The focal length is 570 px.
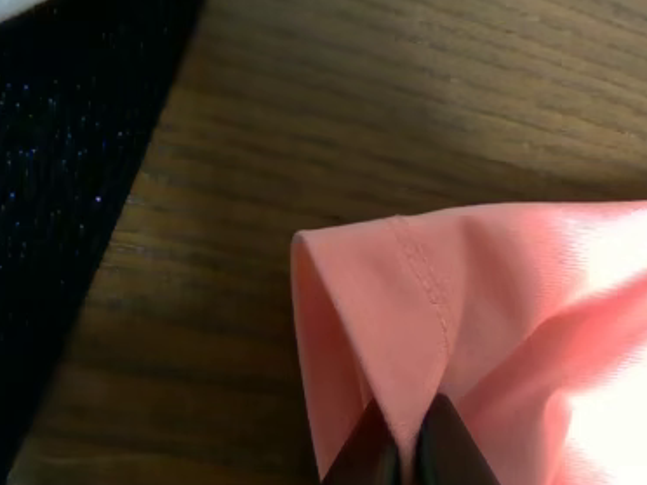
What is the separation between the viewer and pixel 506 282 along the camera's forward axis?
0.120 meters

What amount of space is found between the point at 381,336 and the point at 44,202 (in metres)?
0.064

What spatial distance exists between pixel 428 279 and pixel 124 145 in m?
0.065

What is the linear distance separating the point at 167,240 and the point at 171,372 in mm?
25

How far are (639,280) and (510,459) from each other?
54 mm

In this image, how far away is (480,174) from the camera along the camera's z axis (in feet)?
0.422

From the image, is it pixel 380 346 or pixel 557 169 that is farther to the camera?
pixel 557 169

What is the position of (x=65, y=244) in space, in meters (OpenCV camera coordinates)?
(-0.045, 0.000, 0.106)

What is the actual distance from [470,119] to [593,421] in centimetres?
7.5

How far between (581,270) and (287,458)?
0.075m

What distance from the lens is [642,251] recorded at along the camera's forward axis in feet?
0.422

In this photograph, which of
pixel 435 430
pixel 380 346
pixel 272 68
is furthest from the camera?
pixel 272 68

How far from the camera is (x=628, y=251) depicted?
12.7cm

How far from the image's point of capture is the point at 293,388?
0.367ft

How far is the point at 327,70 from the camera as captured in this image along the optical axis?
12.7 centimetres

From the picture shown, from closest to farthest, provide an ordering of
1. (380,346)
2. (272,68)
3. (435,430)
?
(435,430), (380,346), (272,68)

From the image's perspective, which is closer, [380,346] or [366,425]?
[366,425]

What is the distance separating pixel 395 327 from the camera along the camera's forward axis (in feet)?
0.355

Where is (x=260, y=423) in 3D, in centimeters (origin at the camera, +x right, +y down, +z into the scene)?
(-1.1, 3.4, 11.0)

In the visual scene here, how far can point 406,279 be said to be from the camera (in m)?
0.116

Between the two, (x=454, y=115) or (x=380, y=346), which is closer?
(x=380, y=346)

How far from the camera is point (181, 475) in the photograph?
0.106 metres

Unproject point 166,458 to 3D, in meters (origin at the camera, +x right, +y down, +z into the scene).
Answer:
(-0.027, 0.038, 0.106)
